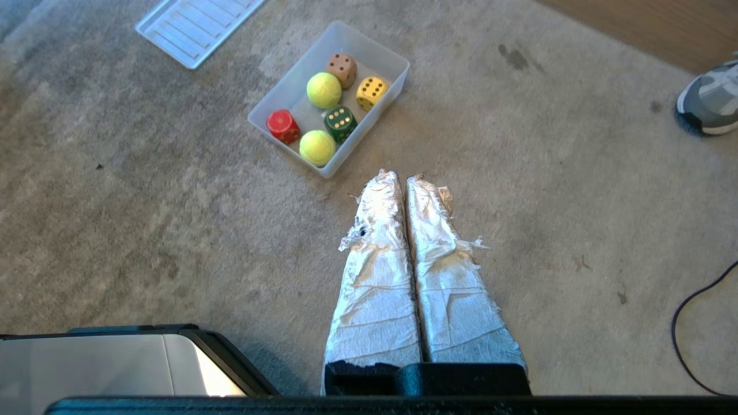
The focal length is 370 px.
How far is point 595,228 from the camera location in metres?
0.654

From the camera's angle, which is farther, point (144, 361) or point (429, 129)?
point (429, 129)

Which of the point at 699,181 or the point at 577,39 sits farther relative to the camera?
the point at 577,39

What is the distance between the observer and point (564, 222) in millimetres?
658

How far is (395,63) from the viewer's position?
2.280ft

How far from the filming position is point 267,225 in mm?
682

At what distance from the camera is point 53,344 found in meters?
0.395

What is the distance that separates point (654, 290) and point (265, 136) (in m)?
0.764

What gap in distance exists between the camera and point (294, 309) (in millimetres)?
639

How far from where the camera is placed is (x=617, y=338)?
0.609m

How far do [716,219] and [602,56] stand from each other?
37.7cm

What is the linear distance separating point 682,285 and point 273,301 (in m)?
0.717

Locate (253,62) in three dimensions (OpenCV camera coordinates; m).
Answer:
(-0.240, -0.316, 0.778)

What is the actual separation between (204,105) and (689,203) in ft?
3.136

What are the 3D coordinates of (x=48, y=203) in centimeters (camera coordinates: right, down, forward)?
(-61.9, -1.6, 71.4)

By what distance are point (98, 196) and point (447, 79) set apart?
0.726 m

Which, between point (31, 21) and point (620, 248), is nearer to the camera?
point (620, 248)

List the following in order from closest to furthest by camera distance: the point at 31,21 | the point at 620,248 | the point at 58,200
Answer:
the point at 620,248
the point at 58,200
the point at 31,21

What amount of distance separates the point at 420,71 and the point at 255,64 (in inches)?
13.64

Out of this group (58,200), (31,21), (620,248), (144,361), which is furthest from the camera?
(31,21)

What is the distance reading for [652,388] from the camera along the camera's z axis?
1.924 feet

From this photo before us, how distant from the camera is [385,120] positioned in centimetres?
72.7

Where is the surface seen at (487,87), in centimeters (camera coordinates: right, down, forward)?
(24.4, -24.9, 73.7)
